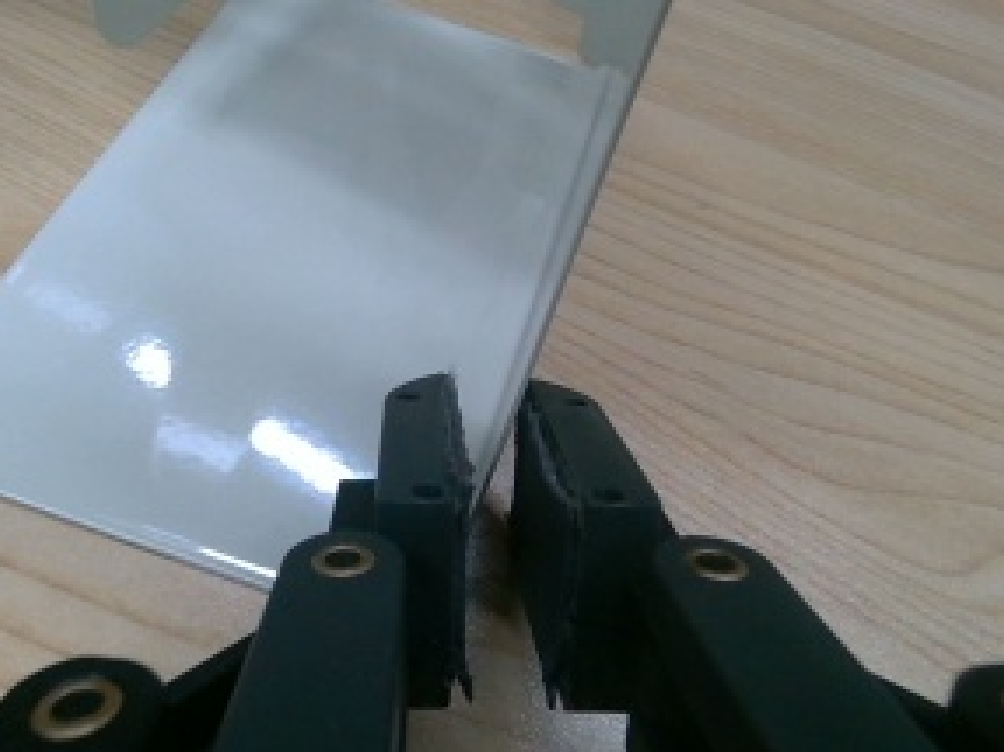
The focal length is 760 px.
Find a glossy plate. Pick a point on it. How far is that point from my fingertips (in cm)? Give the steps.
Where the fingertips would meet: pixel (481, 478), depth ≈ 11.2 cm
Glossy plate: pixel (302, 253), depth ≈ 13.7 cm
Forward = object depth - fingertip depth = 13.7 - 11.2 = 2.5 cm
Right of the fingertips ≈ -3.0 cm
Down from the fingertips ≈ -3.9 cm
Distance = sqrt(forward^2 + right^2 + down^2) = sqrt(2.5^2 + (-3.0)^2 + (-3.9)^2) = 5.5 cm
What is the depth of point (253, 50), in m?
0.166
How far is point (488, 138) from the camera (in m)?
0.157
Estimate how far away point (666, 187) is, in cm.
15.5
